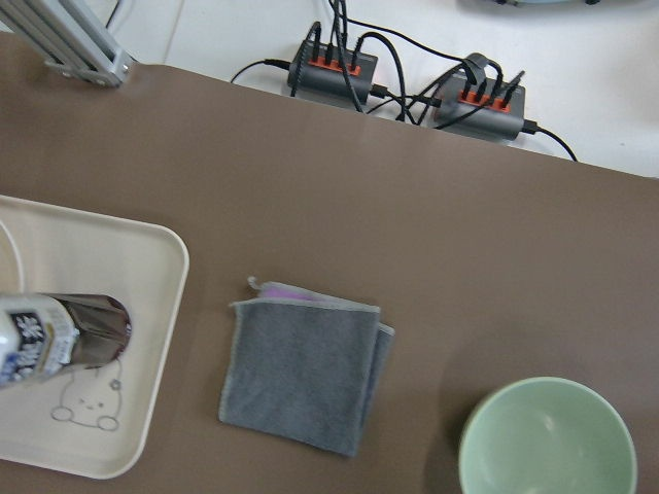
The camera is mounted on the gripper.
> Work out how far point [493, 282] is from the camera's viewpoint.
16.9 inches
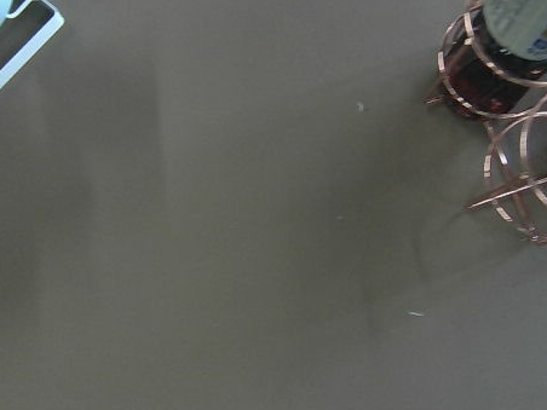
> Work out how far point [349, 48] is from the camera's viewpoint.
16.7 inches
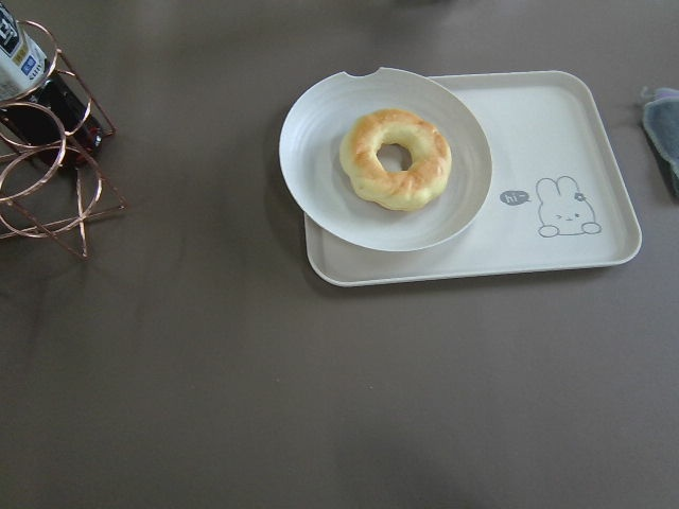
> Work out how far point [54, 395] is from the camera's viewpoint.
15.2 inches
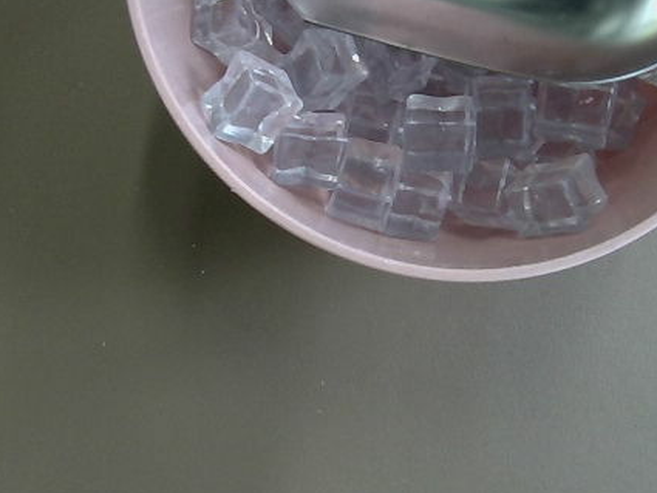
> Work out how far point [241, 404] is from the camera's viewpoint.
11.6 inches
